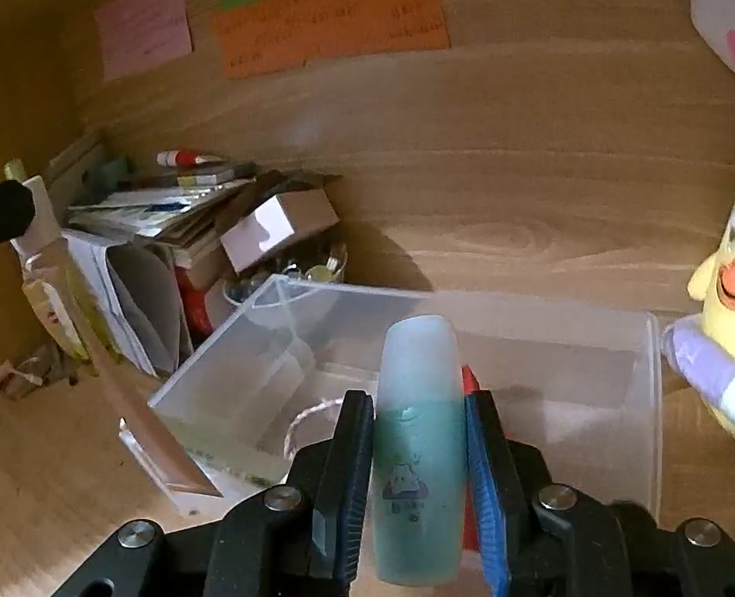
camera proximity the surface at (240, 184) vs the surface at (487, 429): The surface at (487, 429)
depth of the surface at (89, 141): 47.8 cm
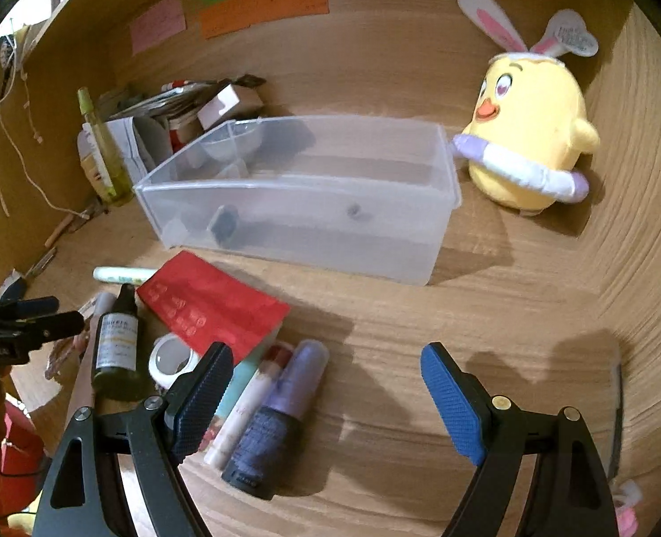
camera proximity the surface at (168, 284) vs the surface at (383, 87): The surface at (168, 284)
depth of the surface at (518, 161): 17.5 cm
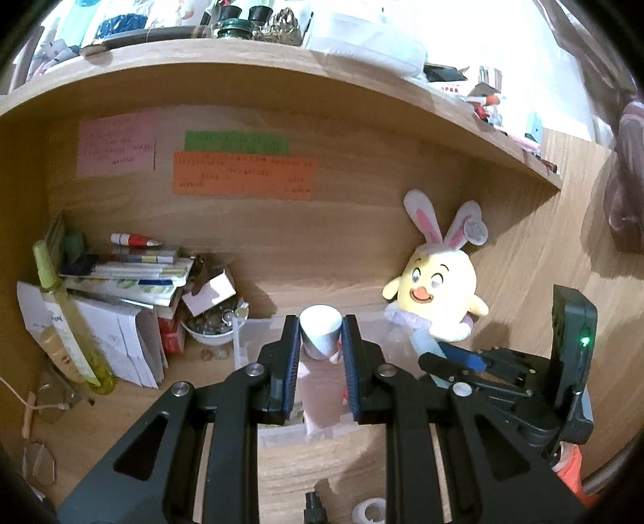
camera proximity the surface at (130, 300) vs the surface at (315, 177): The surface at (130, 300)
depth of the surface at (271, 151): 31.8 cm
